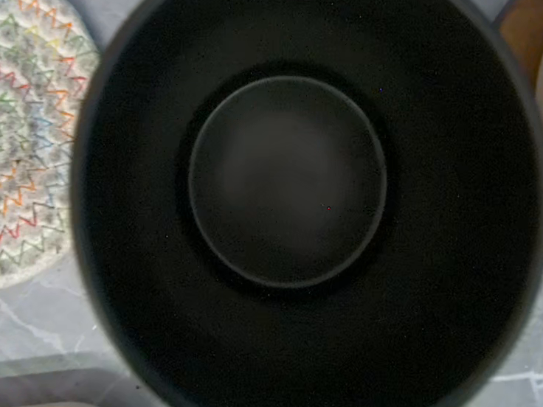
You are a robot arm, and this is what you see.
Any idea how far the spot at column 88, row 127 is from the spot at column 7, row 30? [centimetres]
12.2 cm
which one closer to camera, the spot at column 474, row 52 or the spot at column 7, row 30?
The spot at column 474, row 52
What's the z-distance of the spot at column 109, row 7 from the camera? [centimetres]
18.1 cm
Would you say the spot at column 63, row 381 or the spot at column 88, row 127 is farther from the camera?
The spot at column 63, row 381
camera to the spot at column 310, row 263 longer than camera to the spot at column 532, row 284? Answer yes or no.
Yes
